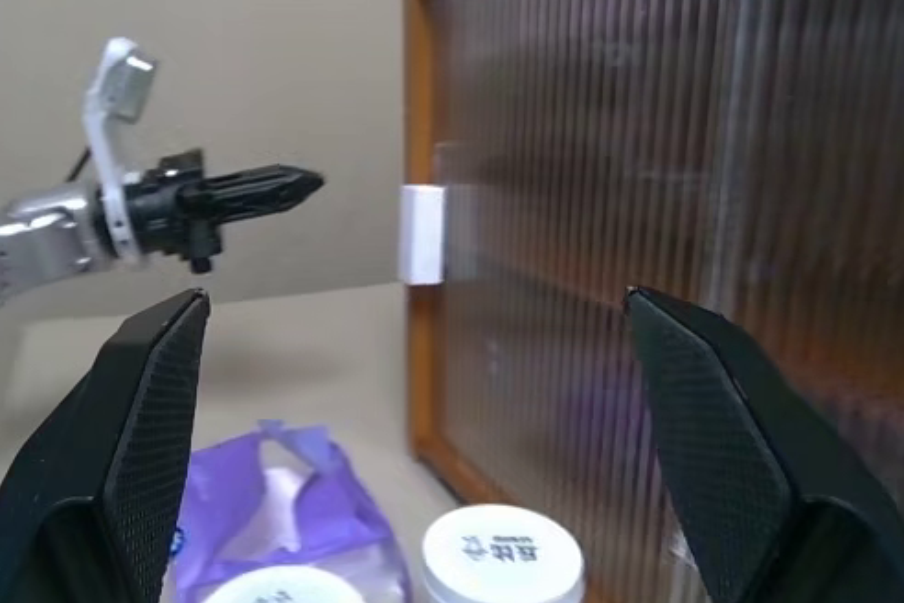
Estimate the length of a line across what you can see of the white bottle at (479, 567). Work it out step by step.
Actual size: about 4.8 cm
Edge pixels: (422, 566), (582, 570)
Apparent size = sqrt((582 - 422)^2 + (570 - 566)^2) = 160 px
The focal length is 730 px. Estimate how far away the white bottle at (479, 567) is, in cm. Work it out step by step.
Distance = focal length * actual size / apparent size = 730 * 4.8 / 160 = 21.9 cm
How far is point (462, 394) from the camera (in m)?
0.416
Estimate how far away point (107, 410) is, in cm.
7.7
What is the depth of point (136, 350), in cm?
8.7
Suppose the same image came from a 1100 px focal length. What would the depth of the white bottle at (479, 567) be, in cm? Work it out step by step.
Distance = focal length * actual size / apparent size = 1100 * 4.8 / 160 = 33.0 cm
